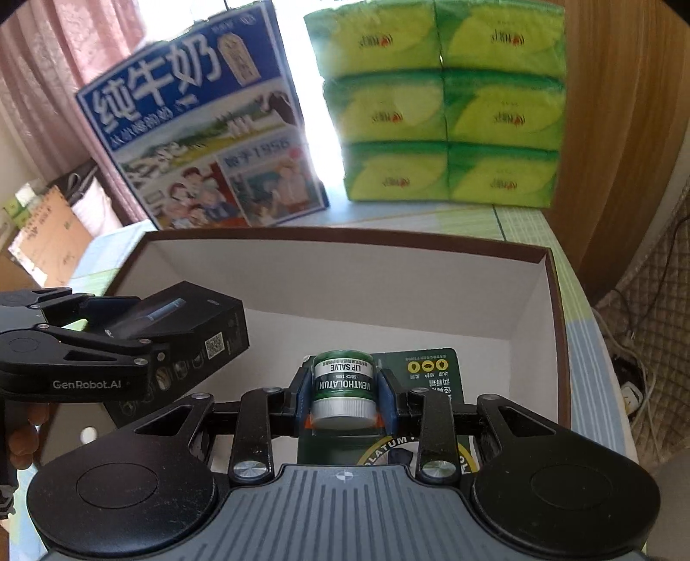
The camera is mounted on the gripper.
Query: Need to know the nearer one: the spot at (610, 195) or the spot at (519, 49).
Result: spot at (519, 49)
Query: Depth to the spot at (546, 139), please. [m]
Result: 0.270
Query: Quick one: depth of the spot at (601, 201) in m?
Result: 0.476
